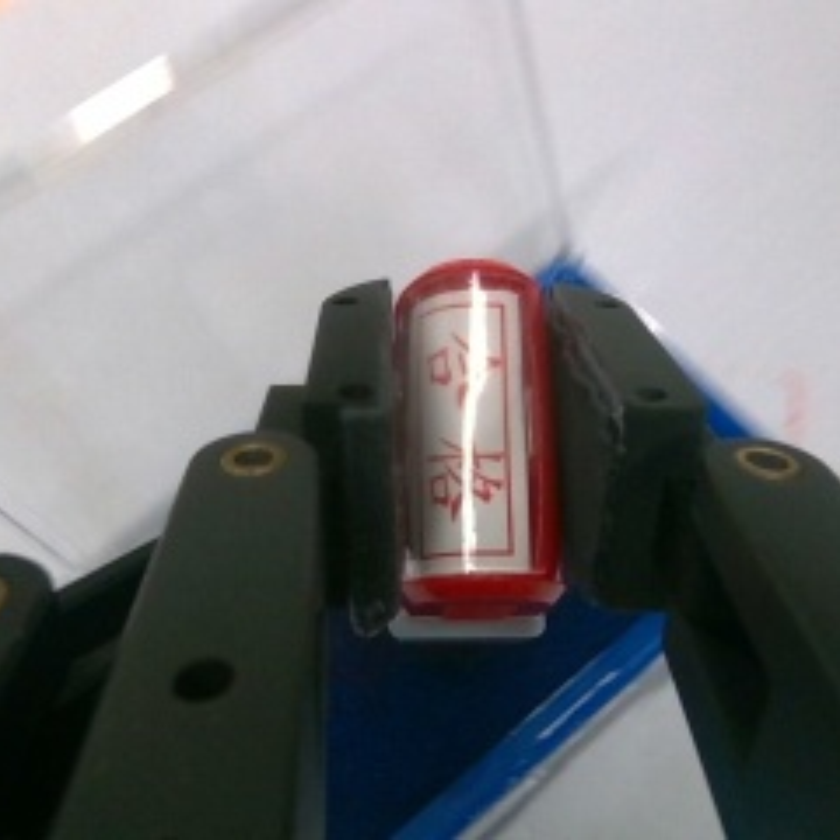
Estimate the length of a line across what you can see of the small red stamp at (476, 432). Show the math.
Actual size ≈ 5.3 cm
Edge pixels: (476, 260), (476, 635)
Size in pixels = 635 - 260 = 375 px
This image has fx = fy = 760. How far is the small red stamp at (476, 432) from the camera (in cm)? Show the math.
Depth = focal length * actual size / size in pixels = 760 * 5.3 / 375 = 10.7 cm
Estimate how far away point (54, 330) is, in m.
0.212
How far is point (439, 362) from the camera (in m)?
0.105
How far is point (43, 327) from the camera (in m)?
0.213
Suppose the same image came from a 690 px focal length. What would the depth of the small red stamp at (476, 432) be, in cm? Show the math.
Depth = focal length * actual size / size in pixels = 690 * 5.3 / 375 = 9.8 cm
